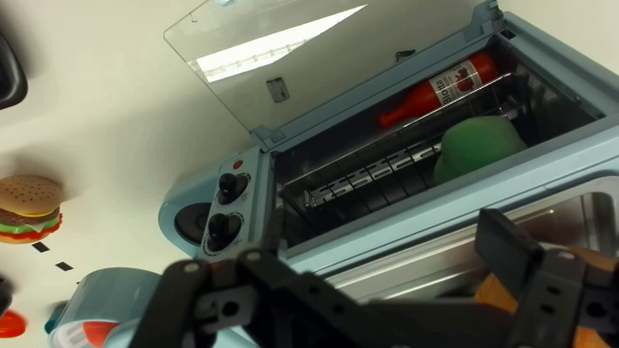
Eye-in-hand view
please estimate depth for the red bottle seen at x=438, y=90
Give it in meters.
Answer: 0.332 meters
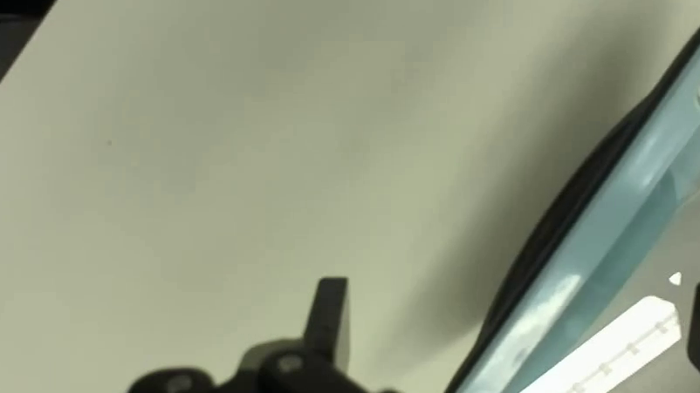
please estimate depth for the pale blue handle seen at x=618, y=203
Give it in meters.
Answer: 0.136 meters
